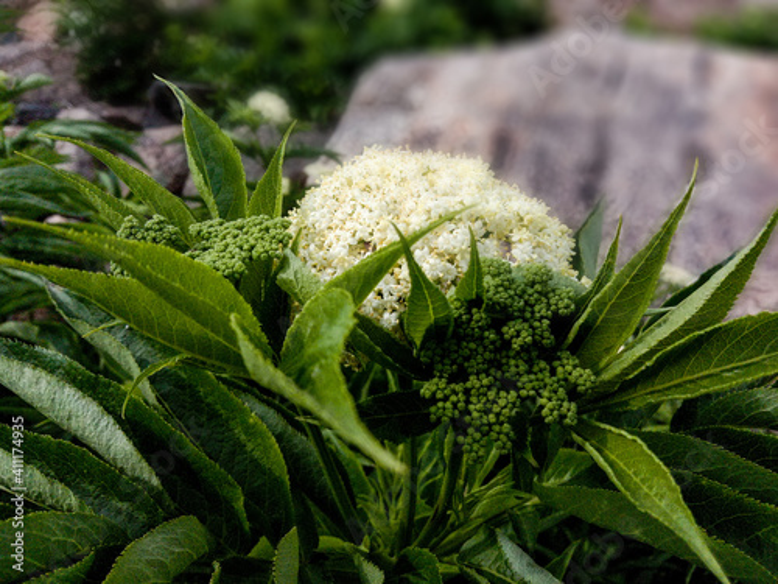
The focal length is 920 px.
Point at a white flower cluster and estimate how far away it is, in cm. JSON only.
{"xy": [414, 206], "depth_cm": 42.3}
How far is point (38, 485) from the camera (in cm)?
37.9
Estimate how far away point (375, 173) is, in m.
0.449
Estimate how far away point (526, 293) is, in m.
0.370
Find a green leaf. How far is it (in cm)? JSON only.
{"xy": [171, 282], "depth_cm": 32.3}
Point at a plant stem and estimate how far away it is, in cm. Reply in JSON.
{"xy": [442, 496], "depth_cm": 41.7}
